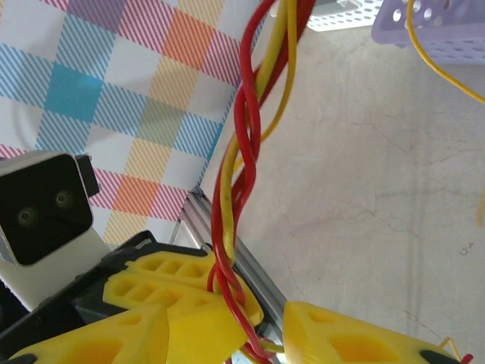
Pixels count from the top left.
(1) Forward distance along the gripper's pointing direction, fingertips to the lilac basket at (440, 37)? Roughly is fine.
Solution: 19 cm
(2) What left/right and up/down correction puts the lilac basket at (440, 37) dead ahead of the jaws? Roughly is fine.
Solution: 15 cm right and 7 cm up
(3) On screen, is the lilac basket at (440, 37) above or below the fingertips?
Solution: above
